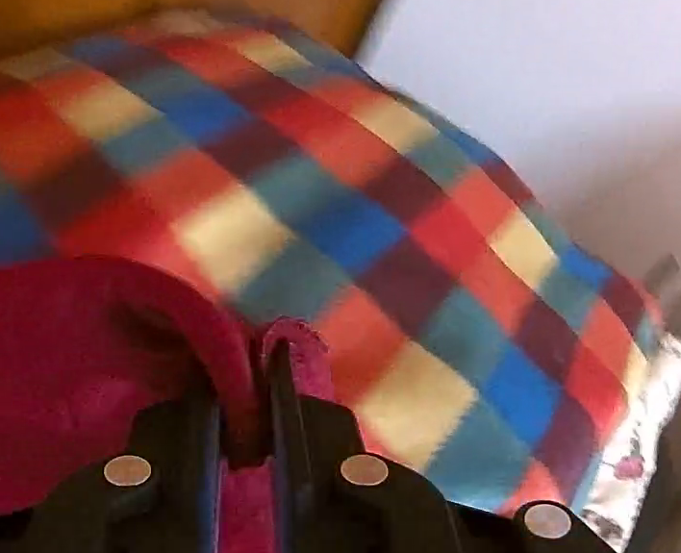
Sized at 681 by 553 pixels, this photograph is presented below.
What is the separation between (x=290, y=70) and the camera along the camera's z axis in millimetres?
401

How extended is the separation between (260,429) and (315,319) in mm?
141

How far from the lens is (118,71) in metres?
0.350

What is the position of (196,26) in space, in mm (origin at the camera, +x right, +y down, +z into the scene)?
(-115, -206, 450)

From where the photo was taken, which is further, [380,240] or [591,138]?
[591,138]

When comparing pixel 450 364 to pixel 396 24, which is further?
pixel 396 24

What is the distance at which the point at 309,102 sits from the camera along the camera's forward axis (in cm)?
36.4

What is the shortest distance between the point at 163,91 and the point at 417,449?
0.252 meters

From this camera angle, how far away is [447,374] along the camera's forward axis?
9.82 inches

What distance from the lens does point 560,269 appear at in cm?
34.0

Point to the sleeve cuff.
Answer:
(244, 348)

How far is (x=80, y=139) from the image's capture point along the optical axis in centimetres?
28.2

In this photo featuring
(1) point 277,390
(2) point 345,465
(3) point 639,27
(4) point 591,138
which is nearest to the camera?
(2) point 345,465

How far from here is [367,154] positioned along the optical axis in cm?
33.5

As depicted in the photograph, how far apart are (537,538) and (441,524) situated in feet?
0.044

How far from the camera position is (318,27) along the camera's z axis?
25.80 inches

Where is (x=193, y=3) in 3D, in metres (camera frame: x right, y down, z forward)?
(-0.131, -0.253, 0.498)

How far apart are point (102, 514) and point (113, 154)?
24.5 cm
